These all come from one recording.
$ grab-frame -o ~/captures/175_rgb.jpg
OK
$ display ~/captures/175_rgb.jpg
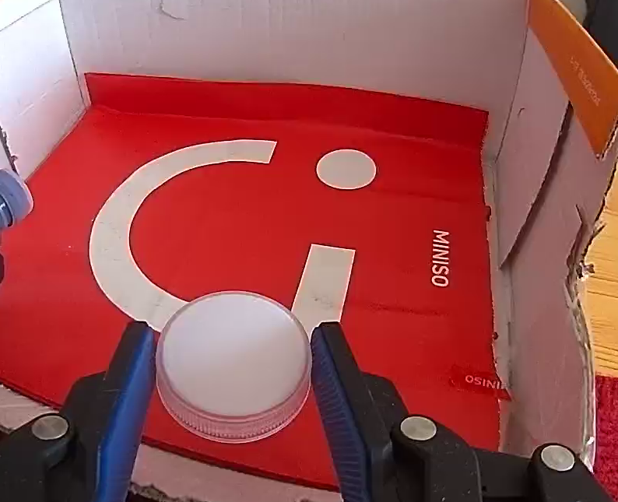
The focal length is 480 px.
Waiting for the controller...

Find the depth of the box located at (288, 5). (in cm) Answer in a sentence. The box located at (288, 5) appears at a camera distance of 23.0 centimeters.
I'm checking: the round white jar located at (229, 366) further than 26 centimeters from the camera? No.
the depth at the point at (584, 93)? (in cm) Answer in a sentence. From the viewpoint of this photo, the point at (584, 93) is 13.3 centimeters away.
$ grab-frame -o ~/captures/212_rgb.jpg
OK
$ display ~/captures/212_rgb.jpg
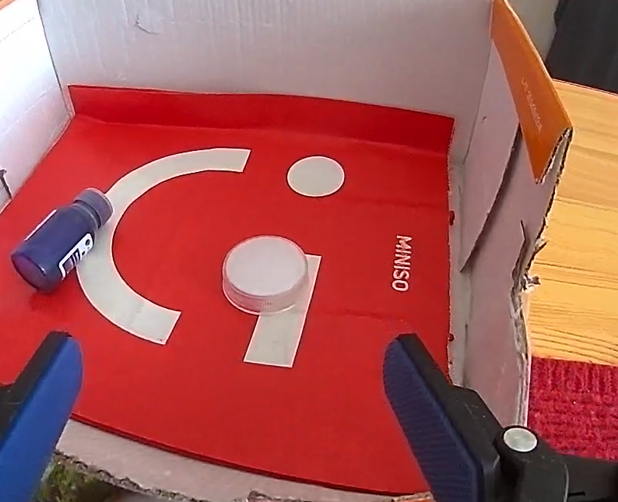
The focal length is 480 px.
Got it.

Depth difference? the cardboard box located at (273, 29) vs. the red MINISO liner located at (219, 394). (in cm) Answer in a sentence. From the camera, the cardboard box located at (273, 29) is more distant than the red MINISO liner located at (219, 394) by 6.5 centimeters.
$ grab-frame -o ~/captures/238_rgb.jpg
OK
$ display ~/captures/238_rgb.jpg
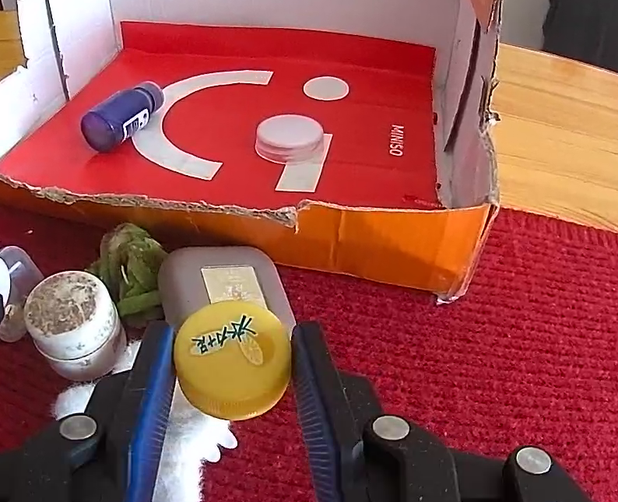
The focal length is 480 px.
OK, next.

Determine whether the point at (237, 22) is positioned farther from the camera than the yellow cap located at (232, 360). Yes.
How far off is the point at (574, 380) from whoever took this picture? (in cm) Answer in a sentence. The camera depth at the point at (574, 380) is 18.1 centimeters.
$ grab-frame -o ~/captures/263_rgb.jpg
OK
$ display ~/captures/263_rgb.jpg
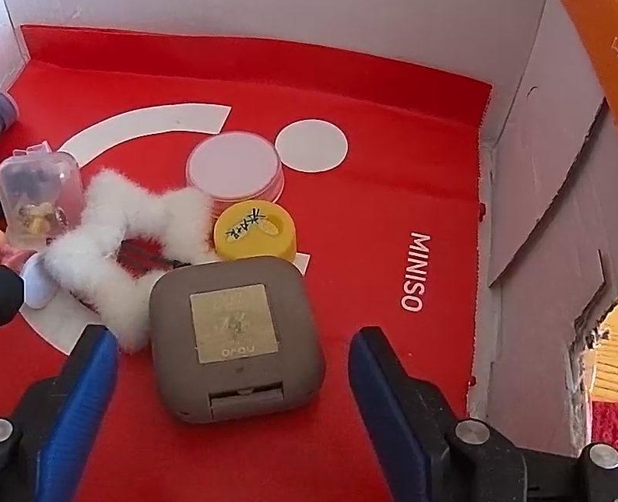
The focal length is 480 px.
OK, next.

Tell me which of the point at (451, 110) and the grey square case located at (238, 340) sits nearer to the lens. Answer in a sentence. Between the point at (451, 110) and the grey square case located at (238, 340), the one closer to the camera is the grey square case located at (238, 340).
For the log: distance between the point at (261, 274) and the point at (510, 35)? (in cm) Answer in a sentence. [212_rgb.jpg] The direct distance between the point at (261, 274) and the point at (510, 35) works out to 15.2 centimeters.
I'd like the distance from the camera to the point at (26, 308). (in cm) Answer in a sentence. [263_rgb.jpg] The point at (26, 308) lies at roughly 15.3 centimeters from the camera.
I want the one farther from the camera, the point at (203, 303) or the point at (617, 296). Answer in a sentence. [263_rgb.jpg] Seen from the camera, of the point at (203, 303) and the point at (617, 296) the further one is the point at (203, 303).
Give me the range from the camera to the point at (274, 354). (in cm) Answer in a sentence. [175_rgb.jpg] The point at (274, 354) sits 11.5 centimeters from the camera.
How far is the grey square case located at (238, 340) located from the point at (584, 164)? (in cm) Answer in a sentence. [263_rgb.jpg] A string stretched from the grey square case located at (238, 340) to the point at (584, 164) would measure 11.1 centimeters.
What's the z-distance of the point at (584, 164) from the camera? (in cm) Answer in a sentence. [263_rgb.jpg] The distance from the camera to the point at (584, 164) is 12.0 centimeters.
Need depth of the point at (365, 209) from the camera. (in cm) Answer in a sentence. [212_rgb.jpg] Seen from the camera, the point at (365, 209) lies at a depth of 25.5 centimeters.
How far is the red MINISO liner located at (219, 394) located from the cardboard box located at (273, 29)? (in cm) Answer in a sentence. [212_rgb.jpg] The segment joining the red MINISO liner located at (219, 394) and the cardboard box located at (273, 29) has a length of 19.3 centimeters.
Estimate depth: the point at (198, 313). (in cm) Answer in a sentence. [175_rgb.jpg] From where the picture was taken, the point at (198, 313) is about 12.0 centimeters away.
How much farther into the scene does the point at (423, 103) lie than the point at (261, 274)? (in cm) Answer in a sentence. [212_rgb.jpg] Relative to the camera, the point at (423, 103) is deeper than the point at (261, 274) by 4.7 centimeters.
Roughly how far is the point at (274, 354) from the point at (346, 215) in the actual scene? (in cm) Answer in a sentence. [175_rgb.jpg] The estimated distance from the point at (346, 215) to the point at (274, 354) is 12.7 centimeters.
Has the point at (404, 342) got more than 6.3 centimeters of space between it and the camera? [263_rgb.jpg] Yes.
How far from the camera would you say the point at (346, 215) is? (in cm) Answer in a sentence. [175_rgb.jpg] The z-distance from the camera to the point at (346, 215) is 23.2 centimeters.
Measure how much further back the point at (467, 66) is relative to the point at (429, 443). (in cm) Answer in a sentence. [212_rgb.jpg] The front-to-back separation from the point at (429, 443) back to the point at (467, 66) is 14.5 centimeters.
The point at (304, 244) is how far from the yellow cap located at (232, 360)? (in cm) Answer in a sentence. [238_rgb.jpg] As the crow flies, the yellow cap located at (232, 360) to the point at (304, 244) is 8.2 centimeters.
